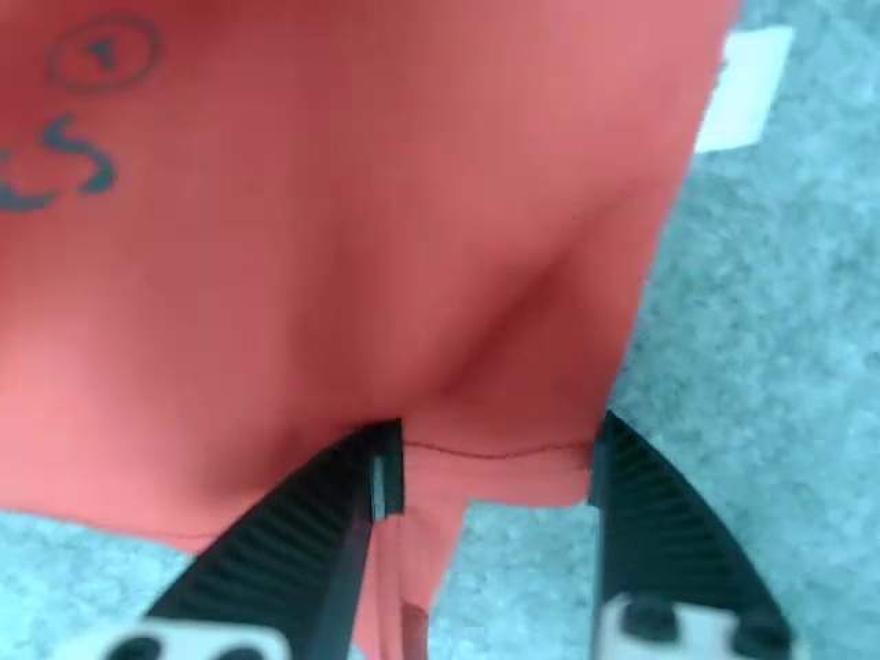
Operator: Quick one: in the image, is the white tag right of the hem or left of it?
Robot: Right
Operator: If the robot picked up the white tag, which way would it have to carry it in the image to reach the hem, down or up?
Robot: Down
